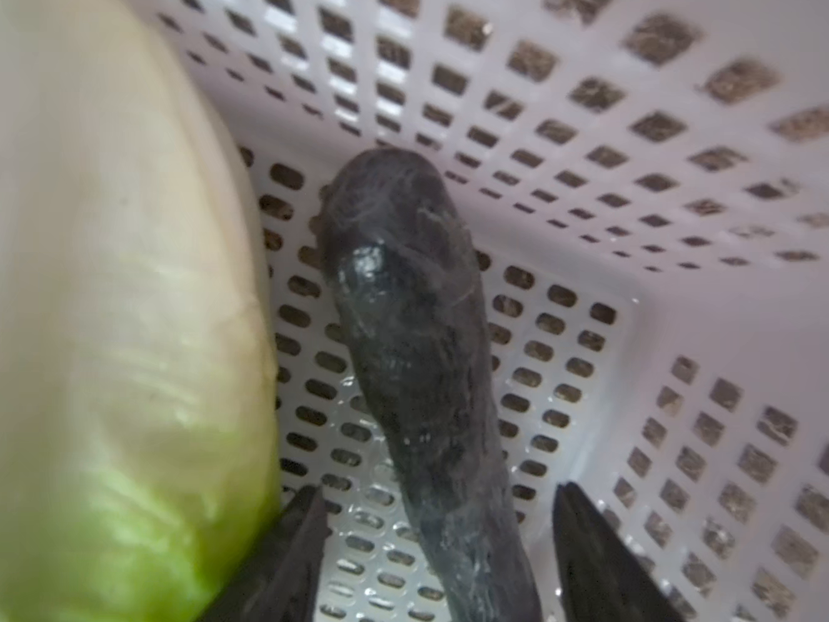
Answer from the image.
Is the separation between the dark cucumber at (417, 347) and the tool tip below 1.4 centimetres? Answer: no
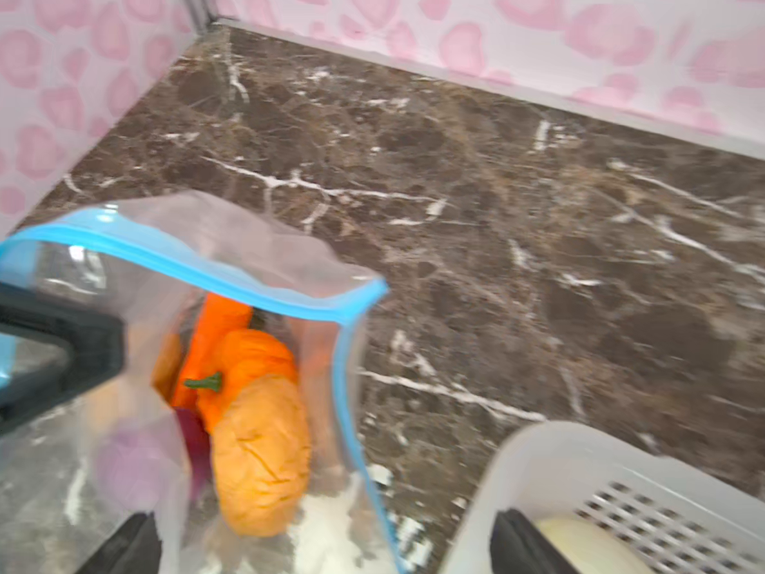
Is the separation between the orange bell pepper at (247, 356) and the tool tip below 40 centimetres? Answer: yes
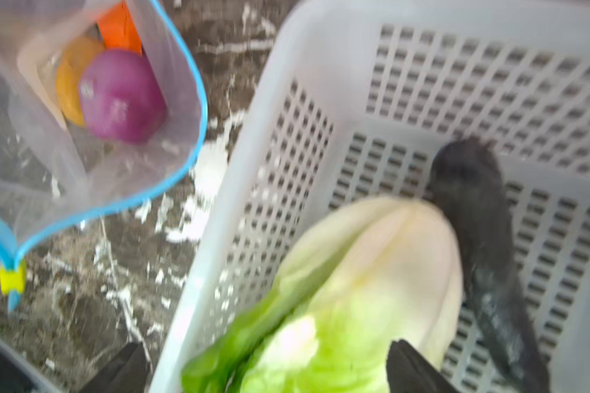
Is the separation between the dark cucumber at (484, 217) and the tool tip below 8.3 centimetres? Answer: no
